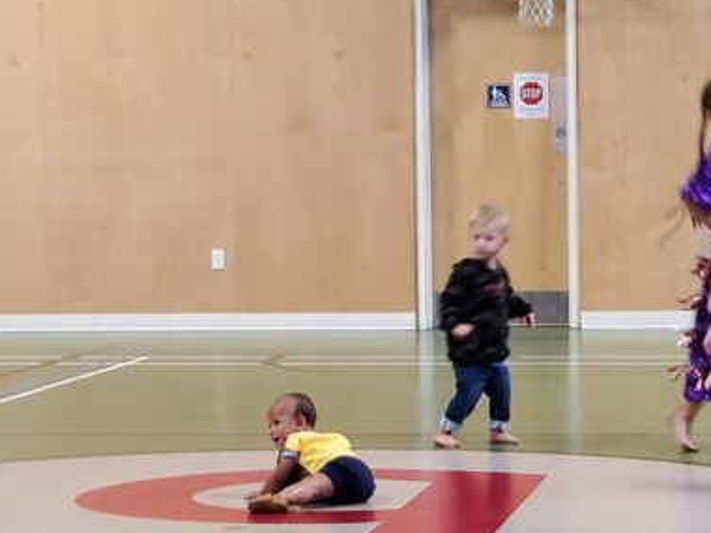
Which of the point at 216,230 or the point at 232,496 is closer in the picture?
the point at 232,496

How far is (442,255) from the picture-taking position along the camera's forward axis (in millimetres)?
14569

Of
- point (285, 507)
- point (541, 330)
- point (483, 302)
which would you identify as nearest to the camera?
point (285, 507)

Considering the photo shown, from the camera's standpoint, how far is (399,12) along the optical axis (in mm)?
14311

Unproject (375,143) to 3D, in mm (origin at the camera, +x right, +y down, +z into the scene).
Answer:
(152, -952, 14473)

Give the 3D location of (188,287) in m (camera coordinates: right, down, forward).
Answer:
(-1.32, 0.16, 14.78)

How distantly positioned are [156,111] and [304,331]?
212 centimetres

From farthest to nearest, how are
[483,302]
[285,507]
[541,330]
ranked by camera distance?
1. [541,330]
2. [483,302]
3. [285,507]

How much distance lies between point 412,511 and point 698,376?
191 centimetres

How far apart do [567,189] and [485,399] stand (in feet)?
17.7

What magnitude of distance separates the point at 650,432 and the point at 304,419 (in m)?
2.32

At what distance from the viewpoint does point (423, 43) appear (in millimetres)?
14337

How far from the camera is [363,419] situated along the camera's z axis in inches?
333

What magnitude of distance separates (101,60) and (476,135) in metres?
2.98

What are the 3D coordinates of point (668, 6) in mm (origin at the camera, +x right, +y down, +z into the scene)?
(2347, -1948, 14023)

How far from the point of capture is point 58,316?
49.0 ft

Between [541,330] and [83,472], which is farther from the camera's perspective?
[541,330]

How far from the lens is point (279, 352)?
1235 centimetres

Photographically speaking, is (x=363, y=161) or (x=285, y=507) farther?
(x=363, y=161)

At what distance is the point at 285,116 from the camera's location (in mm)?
14574

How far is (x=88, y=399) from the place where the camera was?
945cm

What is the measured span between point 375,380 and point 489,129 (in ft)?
15.2

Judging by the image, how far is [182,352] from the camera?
12428 millimetres
